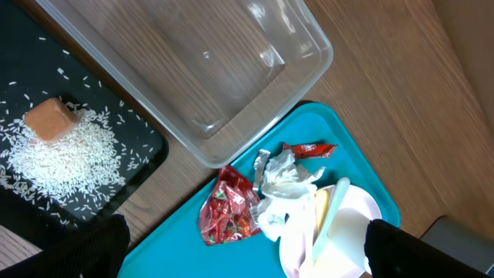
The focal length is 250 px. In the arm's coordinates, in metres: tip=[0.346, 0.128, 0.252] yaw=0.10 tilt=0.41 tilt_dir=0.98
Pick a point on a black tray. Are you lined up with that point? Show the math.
Black tray: at (33, 56)
Going straight down, the gripper lands at: (202, 149)
Error right in the image ≈ -0.177 m
Error up in the image ≈ 0.095 m
Image right, in the arm's axes = (cos(yaw), sin(yaw)) = (cos(0.10), sin(0.10)) = (0.995, 0.100)
Image up, in the arm's axes = (-sin(yaw), cos(yaw)) = (-0.100, 0.995)
Move = error right × image right + error up × image up = -0.177 × (0.995, 0.100) + 0.095 × (-0.100, 0.995) = (-0.186, 0.077) m
Target = tip + move = (0.346, 0.128) + (-0.186, 0.077) = (0.160, 0.205) m
Distance to move = √((-0.186)² + 0.077²) = 0.201 m
Lined up (within 0.02 m)? 0.201 ≥ 0.02, so no
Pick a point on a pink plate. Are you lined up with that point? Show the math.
Pink plate: at (338, 266)
Going straight down, the gripper lands at: (202, 149)
Error right in the image ≈ 0.234 m
Error up in the image ≈ -0.225 m
Image right, in the arm's axes = (cos(yaw), sin(yaw)) = (cos(0.10), sin(0.10)) = (0.995, 0.100)
Image up, in the arm's axes = (-sin(yaw), cos(yaw)) = (-0.100, 0.995)
Move = error right × image right + error up × image up = 0.234 × (0.995, 0.100) + (-0.225) × (-0.100, 0.995) = (0.255, -0.200) m
Target = tip + move = (0.346, 0.128) + (0.255, -0.200) = (0.601, -0.072) m
Distance to move = √(0.255² + (-0.200)²) = 0.324 m
Lined up (within 0.02 m)? 0.324 ≥ 0.02, so no
